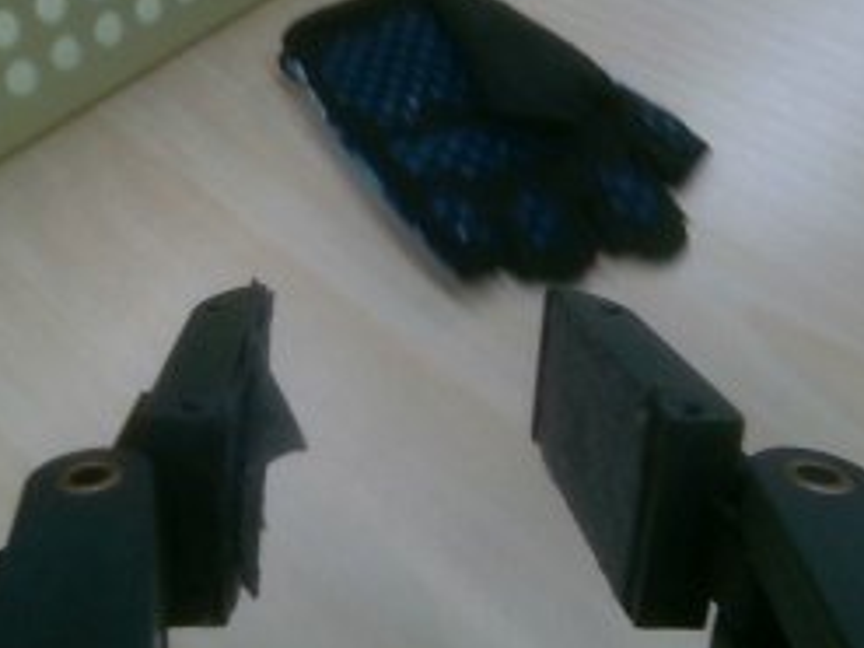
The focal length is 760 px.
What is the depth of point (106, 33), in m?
0.223
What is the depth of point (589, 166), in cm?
21.1
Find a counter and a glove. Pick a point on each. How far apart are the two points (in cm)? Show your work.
Counter: pixel (858, 138), depth ≈ 22.7 cm
Glove: pixel (494, 120), depth ≈ 22.0 cm
Difference across the image ≈ 11.2 cm
Depth difference = 22.7 - 22.0 = 0.7 cm
Distance = √(difference across the image² + depth difference²) = √(11.2² + 0.7²) = 11.2 cm
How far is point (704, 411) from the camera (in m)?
0.072
